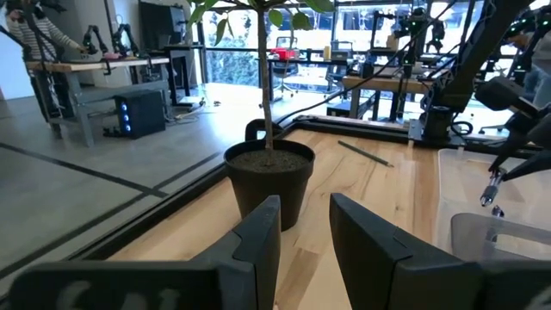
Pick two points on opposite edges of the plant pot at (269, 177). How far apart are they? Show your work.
True span: about 10.3 cm
Opposite edges: (226, 166), (304, 190)
Span in pixels = sqrt((304 - 226)^2 + (190 - 166)^2) = 82 px
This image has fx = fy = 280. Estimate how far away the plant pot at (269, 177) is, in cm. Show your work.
Depth = focal length * true span / span in pixels = 280 * 10.3 / 82 = 35.2 cm
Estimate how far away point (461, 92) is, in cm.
59.9
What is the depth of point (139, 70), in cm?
358.6
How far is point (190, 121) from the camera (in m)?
3.981
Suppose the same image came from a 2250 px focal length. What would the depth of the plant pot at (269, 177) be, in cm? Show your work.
Depth = focal length * true span / span in pixels = 2250 * 10.3 / 82 = 282.6 cm
